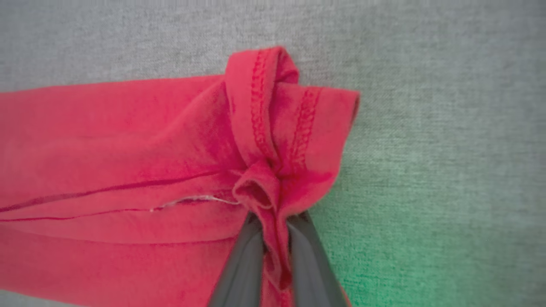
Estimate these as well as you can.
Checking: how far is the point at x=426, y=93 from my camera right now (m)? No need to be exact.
about 0.08 meters
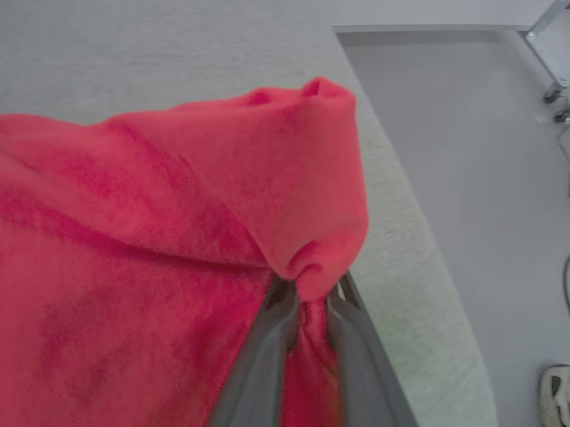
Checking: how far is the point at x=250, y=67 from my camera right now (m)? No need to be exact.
about 0.21 meters
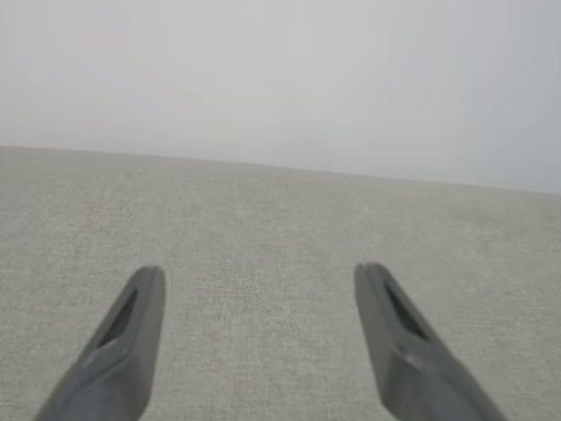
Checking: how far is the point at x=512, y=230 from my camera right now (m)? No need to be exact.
about 0.43 meters
